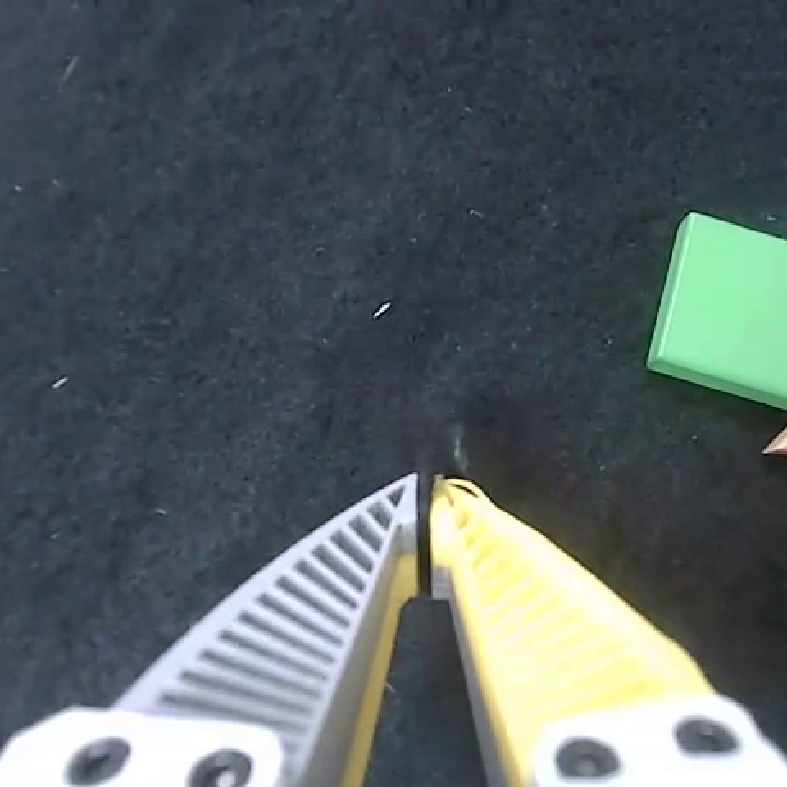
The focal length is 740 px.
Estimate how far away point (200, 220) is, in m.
0.164
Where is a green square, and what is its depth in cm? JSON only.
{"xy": [745, 320], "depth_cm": 15.5}
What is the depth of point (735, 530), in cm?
15.3
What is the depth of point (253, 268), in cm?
16.2
